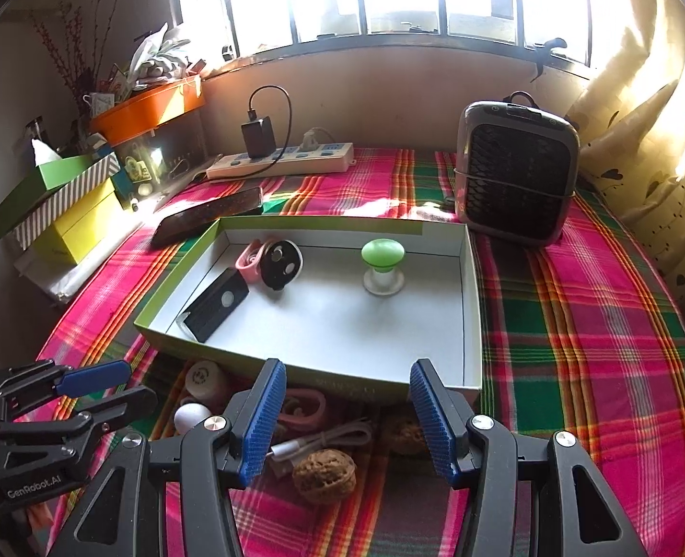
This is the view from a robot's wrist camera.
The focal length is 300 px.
- How far from the spot at 261,286 is the spot at 568,325, in m? Just the number.
= 0.258
- How far do you reckon the spot at 265,67 is from the spot at 549,202, in m? Just the number.
= 0.551
- distance from the spot at 330,199 to the spot at 132,427, in m? Just the number.
= 0.316
- What's the distance to the spot at 549,202 from the camera position, in m? Just the number.
= 0.208
- Along the viewing direction, how far away is the spot at 261,286, in m? Just the number.
= 0.247
- What's the depth to the spot at 509,117, in m? Just the number.
= 0.190
